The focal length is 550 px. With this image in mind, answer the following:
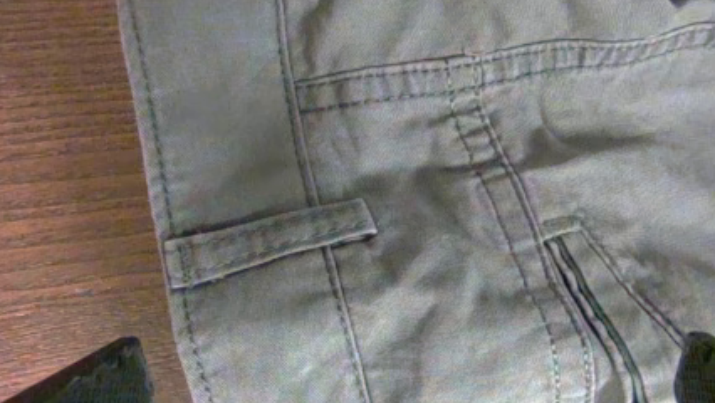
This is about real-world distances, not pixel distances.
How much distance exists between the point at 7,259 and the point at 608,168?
0.20m

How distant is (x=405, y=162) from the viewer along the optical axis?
181mm

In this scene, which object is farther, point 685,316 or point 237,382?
point 685,316

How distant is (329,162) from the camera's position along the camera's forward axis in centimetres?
17.6

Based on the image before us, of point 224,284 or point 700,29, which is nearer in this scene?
point 224,284

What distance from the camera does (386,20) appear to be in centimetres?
17.3

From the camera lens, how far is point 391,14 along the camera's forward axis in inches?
6.82

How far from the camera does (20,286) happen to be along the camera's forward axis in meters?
0.17

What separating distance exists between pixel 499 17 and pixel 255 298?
0.12 meters

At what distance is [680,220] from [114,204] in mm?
196

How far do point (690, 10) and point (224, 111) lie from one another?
17.1 centimetres

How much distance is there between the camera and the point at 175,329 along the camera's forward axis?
0.529ft

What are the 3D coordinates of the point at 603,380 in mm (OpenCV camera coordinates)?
(79, 58, 171)

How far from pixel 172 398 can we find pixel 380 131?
0.11 m

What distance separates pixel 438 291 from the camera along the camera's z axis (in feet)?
0.56

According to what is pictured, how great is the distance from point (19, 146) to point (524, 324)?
0.529 ft

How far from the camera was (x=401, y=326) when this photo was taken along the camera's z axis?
6.62 inches

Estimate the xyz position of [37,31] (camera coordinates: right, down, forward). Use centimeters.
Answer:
(-9.3, -5.0, 16.7)

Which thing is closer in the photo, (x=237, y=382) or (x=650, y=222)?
(x=237, y=382)

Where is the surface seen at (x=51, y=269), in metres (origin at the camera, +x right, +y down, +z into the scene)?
(-0.090, 0.020, 0.172)

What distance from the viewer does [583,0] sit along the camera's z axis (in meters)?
0.18
